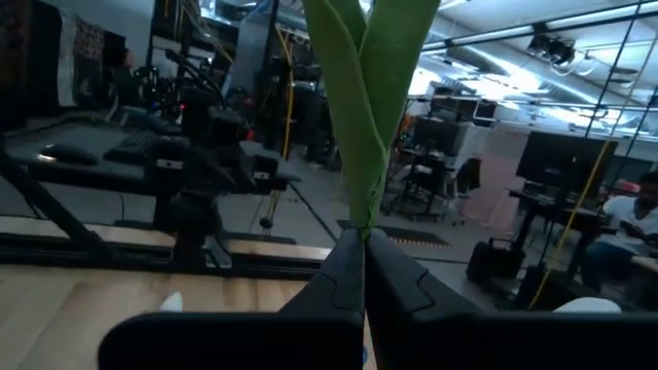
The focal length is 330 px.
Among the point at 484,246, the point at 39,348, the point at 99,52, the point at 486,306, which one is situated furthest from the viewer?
the point at 99,52

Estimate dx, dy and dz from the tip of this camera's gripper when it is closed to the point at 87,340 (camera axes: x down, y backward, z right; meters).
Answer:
(0.183, -0.319, -0.329)

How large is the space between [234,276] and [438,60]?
5.458 m

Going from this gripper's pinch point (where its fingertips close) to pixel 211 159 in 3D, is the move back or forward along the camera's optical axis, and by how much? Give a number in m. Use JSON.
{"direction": "forward", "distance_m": 0.342}

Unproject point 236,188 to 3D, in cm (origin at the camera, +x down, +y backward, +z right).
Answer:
(0.4, -47.5, -13.6)

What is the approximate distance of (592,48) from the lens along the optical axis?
446.6 cm

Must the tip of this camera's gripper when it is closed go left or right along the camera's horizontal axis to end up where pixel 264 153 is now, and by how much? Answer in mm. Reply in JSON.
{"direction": "left", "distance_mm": 119}

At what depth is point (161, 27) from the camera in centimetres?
466.8

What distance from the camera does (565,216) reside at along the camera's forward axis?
7.879ft

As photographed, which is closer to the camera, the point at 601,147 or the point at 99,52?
the point at 601,147

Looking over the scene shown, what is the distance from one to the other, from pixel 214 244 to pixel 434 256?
10.304ft

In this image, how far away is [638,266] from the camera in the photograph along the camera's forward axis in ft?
6.474

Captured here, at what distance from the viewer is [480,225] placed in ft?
17.003

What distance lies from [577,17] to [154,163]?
15.476ft

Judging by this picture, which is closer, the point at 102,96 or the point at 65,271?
the point at 65,271

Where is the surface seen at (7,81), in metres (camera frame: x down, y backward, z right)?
(-1.049, -3.304, -3.262)

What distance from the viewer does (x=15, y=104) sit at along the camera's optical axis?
345.5 cm

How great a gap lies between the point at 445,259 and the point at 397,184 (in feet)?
6.094

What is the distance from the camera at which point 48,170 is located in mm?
828

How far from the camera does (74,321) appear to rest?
45.3 cm

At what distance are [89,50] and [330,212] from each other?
154.95 inches

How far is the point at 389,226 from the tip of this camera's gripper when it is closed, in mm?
4053

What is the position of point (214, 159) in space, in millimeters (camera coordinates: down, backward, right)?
(-36, -460, -164)

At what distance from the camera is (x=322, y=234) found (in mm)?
3319

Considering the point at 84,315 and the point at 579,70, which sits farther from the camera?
the point at 579,70

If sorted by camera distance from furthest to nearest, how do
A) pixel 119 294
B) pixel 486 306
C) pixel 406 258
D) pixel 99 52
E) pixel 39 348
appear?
pixel 99 52 > pixel 486 306 > pixel 119 294 > pixel 39 348 > pixel 406 258

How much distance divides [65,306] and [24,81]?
14.539ft
